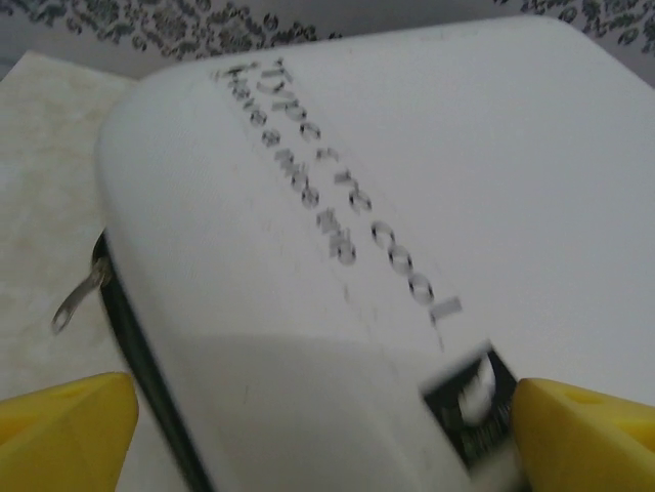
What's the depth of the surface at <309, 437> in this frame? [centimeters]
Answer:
around 9.6 centimeters
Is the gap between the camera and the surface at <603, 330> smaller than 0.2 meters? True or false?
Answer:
true
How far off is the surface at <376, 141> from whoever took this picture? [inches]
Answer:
around 5.6 inches
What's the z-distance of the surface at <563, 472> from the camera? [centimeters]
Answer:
around 7.6 centimeters
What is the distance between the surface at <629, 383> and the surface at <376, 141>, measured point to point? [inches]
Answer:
around 4.2 inches
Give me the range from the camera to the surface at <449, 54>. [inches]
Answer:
around 7.4 inches
